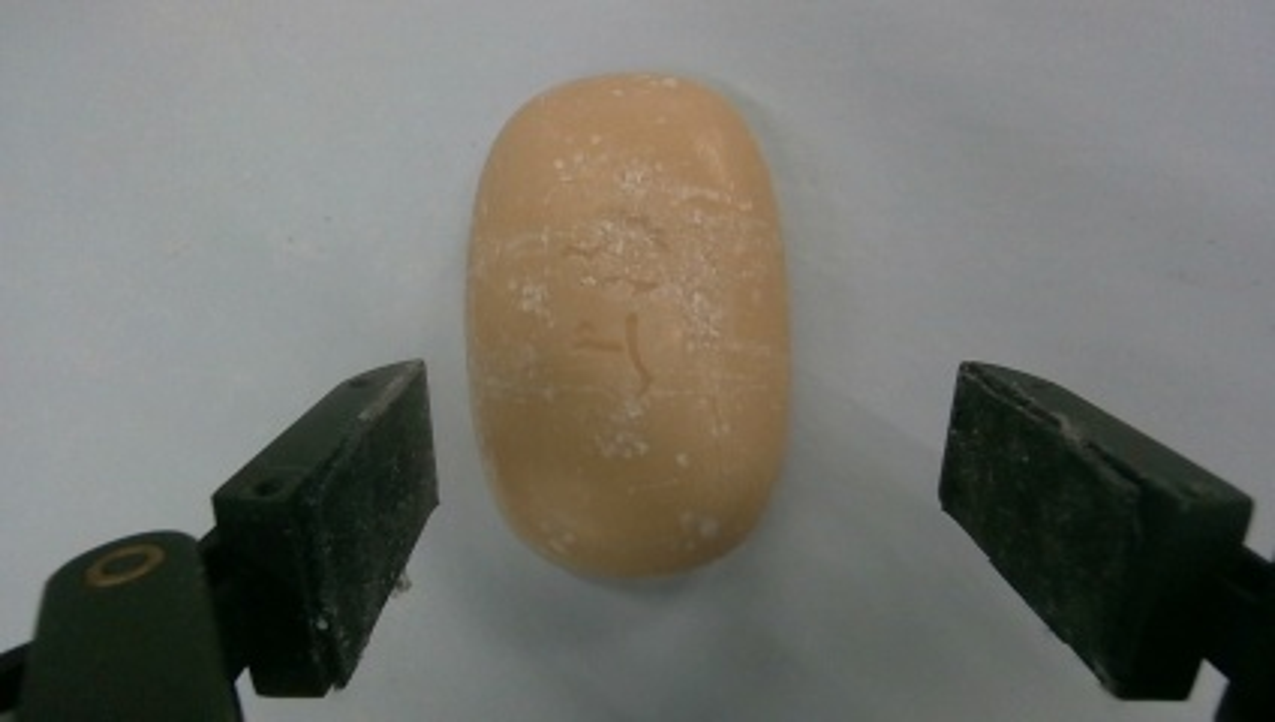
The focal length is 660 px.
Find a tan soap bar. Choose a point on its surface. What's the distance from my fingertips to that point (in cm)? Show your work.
Where the fingertips would meet: at (688, 398), depth: about 11.2 cm
Tan soap bar: at (626, 320), depth: about 10.7 cm
Ahead = object depth - fingertip depth = 10.7 - 11.2 = -0.5 cm
Right of the fingertips: about -1.0 cm
Down from the fingertips: about -1.3 cm
Straight-line distance = sqrt(ahead^2 + right^2 + down^2) = sqrt((-0.5)^2 + (-1.0)^2 + (-1.3)^2) = 1.7 cm
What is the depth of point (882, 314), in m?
0.127
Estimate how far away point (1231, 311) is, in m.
0.121
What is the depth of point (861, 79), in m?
0.131
